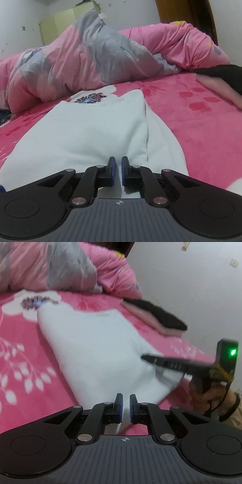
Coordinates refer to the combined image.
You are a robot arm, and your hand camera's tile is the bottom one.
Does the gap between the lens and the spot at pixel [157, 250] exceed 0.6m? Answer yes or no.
yes
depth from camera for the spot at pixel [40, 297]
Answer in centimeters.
38.9cm
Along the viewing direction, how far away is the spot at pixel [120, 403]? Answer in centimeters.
11.3cm
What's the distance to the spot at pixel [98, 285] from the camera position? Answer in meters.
0.676m
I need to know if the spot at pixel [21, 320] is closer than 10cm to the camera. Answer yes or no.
no
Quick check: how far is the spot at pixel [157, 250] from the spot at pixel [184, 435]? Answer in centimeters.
197.4cm
